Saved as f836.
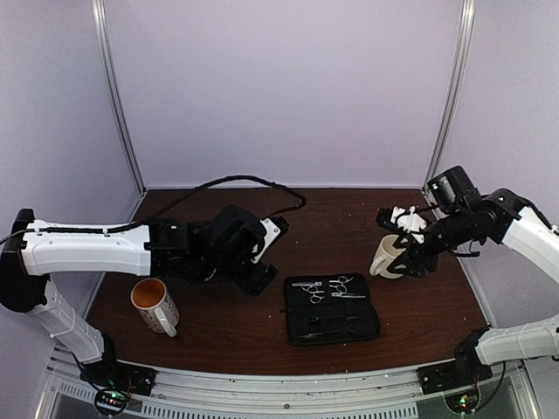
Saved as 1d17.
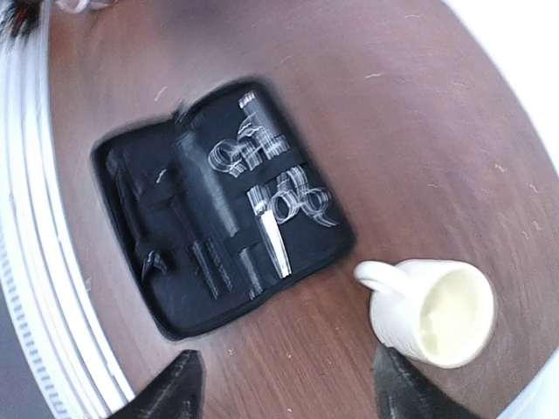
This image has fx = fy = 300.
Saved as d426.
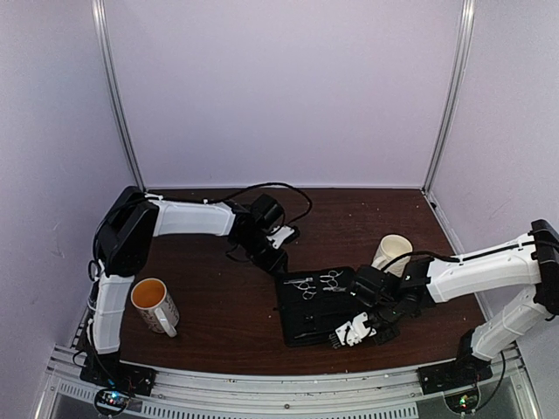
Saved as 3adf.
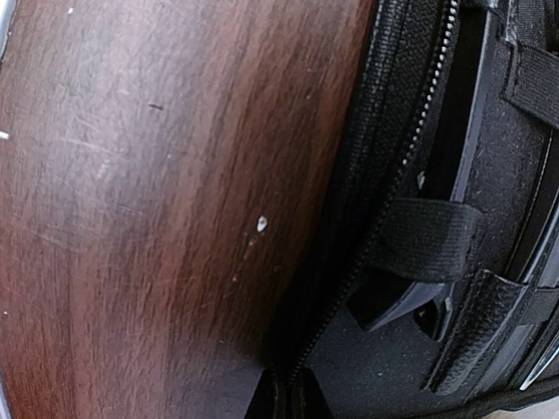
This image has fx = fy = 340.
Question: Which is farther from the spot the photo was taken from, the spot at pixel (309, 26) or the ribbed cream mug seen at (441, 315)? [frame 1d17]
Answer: the spot at pixel (309, 26)

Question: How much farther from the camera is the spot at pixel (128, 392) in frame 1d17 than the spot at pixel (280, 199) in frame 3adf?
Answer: 16.3 cm

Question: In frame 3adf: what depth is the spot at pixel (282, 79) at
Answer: around 6.9 cm

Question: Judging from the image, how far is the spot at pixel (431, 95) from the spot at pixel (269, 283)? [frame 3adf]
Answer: around 6.0 cm

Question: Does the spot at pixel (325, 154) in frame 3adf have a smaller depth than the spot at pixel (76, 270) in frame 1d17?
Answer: yes

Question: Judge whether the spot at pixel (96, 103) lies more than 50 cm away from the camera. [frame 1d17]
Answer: no

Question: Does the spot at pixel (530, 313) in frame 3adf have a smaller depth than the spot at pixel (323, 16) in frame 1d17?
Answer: yes

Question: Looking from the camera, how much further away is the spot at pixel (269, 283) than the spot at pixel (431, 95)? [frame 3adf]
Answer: around 2.0 cm

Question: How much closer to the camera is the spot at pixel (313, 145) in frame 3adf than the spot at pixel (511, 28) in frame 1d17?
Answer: 26.7 cm

